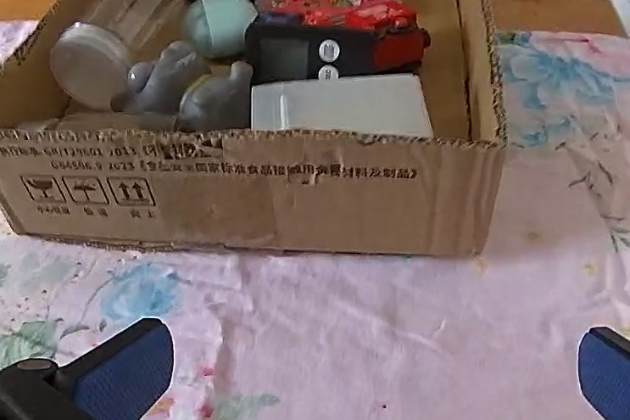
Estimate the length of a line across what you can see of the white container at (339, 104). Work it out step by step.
Physical size ≈ 8.3 cm
Opposite edges: (251, 98), (426, 106)
Size in the image = √((426 - 251)² + (106 - 98)²) = 175 px
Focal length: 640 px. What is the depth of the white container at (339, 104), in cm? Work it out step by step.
Distance = focal length · physical size / size in the image = 640 · 8.3 / 175 = 30.4 cm
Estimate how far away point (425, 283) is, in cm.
29.5
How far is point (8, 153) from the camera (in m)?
0.254
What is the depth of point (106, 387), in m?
0.099
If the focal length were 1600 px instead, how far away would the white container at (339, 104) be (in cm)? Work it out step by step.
Distance = focal length · physical size / size in the image = 1600 · 8.3 / 175 = 75.9 cm
